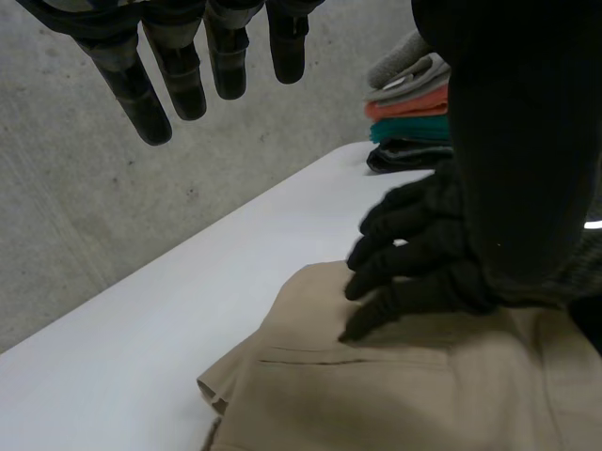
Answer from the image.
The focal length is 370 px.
### Tell me the distance between the point at (104,166) and the point at (93,96). (Unit: cm)
Around 11.0 centimetres, point to point.

### Quick check: how far is the point at (70,274) from the point at (193,249), in cm?
Straight line: 19.1 centimetres.

### Tell me how far into the scene the point at (66,163) sits, measured from the camera. (Unit: cm)
It's about 56.2 centimetres away.

### What's the distance from my viewpoint to the point at (292,129), in cm?
It's roughly 85.4 centimetres from the lens.

### The point at (104,166) — depth, in cm?
Close to 59.8 centimetres.

### Give an estimate of the distance between the point at (292,129) and the point at (396,60). (Unit: cm)
roughly 33.1 centimetres

